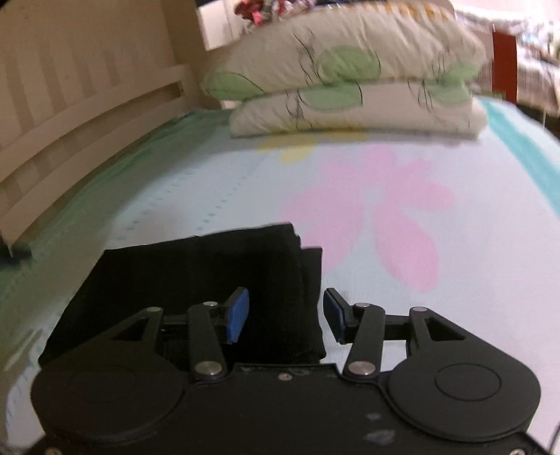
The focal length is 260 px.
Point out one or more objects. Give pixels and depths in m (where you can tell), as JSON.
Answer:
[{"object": "wooden slatted bed rail", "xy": [70, 105]}, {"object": "bed sheet", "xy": [349, 196], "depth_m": 0.340}, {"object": "black pants", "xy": [195, 280]}]

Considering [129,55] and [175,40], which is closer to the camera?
[129,55]

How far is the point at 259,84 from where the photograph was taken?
501mm

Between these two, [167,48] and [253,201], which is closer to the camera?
[253,201]

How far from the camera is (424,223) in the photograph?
10.72 inches

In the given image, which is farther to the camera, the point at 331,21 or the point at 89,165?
the point at 89,165

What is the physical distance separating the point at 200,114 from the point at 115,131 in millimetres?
396

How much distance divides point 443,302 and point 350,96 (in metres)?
0.433

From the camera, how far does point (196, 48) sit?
34.77 inches

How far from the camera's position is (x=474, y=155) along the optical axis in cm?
37.4

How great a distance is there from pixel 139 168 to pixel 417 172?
69.0 centimetres

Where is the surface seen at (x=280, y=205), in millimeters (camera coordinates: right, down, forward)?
(-10, -38, 353)

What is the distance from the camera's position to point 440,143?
42.3 cm

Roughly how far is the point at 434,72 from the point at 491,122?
0.936ft

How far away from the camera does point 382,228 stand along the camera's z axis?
0.280 meters

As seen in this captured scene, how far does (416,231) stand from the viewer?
0.265 meters

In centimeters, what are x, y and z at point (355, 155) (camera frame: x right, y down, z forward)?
(12.0, -13.7, 43.0)

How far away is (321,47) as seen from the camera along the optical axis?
0.407 meters
